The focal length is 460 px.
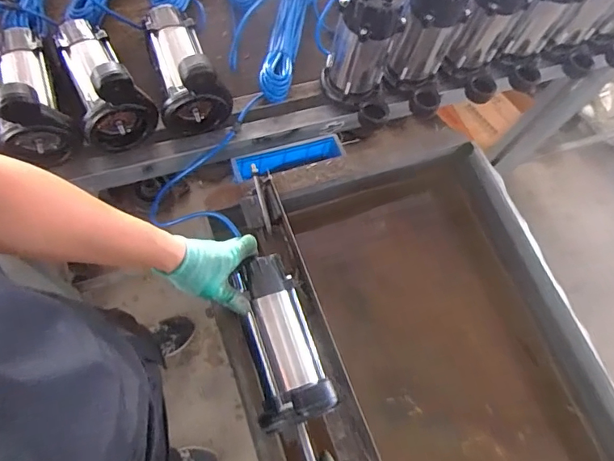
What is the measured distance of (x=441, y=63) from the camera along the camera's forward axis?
3.012ft

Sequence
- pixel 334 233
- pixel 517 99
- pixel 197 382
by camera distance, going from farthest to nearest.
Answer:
pixel 517 99 > pixel 197 382 > pixel 334 233

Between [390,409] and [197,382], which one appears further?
[197,382]

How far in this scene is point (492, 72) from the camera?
3.293 ft

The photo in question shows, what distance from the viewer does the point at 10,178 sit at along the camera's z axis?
42.0 centimetres

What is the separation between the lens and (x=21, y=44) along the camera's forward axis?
747mm

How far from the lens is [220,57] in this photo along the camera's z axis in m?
0.886

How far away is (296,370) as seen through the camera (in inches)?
24.79

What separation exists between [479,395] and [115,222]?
2.535 ft

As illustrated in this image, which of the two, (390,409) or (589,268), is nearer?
(390,409)

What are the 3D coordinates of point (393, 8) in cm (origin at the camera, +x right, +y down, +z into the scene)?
(13.5, -34.7, 71.4)

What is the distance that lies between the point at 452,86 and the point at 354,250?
0.415 m

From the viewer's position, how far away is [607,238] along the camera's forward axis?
1912 millimetres

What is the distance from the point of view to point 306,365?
63.8 cm

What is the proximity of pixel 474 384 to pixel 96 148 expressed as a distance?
33.17 inches

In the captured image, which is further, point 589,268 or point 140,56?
point 589,268

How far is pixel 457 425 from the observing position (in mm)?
930

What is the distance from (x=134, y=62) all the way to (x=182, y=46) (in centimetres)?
17.6

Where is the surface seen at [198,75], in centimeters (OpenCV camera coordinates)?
(-17.2, -24.4, 71.3)

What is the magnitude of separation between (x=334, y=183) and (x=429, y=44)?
31.4 cm

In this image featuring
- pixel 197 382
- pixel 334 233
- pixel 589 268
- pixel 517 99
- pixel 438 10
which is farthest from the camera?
pixel 589 268

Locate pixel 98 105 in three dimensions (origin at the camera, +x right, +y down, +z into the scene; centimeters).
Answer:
(-32.5, -19.5, 70.0)

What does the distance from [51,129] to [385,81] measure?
0.601 metres
